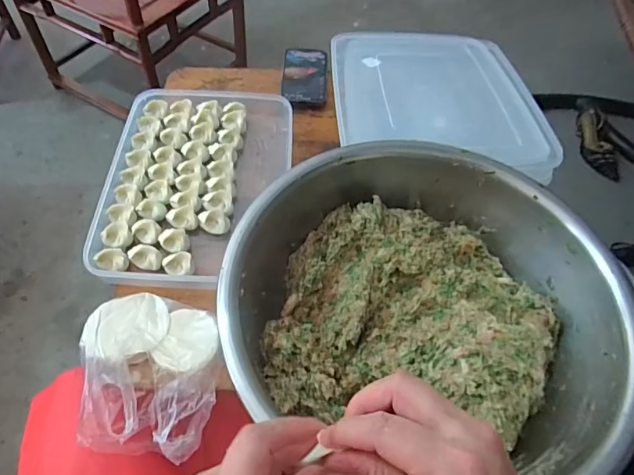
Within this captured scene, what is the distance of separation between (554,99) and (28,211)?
1835 mm

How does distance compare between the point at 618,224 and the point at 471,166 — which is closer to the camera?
the point at 471,166

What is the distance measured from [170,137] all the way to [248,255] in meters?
0.336

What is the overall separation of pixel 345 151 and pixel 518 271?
25.6 cm

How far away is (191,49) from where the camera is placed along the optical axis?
179.6 centimetres

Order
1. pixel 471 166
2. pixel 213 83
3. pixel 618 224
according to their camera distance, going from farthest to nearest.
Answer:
pixel 618 224
pixel 213 83
pixel 471 166

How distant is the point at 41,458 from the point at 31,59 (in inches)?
64.68

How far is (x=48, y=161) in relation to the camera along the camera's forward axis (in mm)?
1381

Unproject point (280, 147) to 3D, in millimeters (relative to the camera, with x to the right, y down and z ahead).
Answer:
(-61, -146, 730)

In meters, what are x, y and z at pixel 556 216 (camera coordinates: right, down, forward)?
(0.258, -0.023, 0.517)

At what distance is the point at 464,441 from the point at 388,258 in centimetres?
30.7

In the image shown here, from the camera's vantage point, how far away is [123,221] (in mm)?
588

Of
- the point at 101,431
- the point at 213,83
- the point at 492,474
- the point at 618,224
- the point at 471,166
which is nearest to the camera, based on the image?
the point at 492,474

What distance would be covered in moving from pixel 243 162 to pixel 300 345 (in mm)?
349

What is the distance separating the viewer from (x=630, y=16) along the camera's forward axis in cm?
99.7

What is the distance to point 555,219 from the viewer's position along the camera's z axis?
0.521 metres

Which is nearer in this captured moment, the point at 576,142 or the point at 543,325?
the point at 543,325

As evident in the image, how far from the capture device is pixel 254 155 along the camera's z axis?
71.1 cm

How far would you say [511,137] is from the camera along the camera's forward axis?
0.608 meters

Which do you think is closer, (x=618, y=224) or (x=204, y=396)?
(x=204, y=396)

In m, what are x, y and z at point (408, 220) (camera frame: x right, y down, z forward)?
(0.109, -0.020, 0.564)

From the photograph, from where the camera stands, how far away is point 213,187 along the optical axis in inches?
25.26

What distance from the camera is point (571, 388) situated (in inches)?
18.62
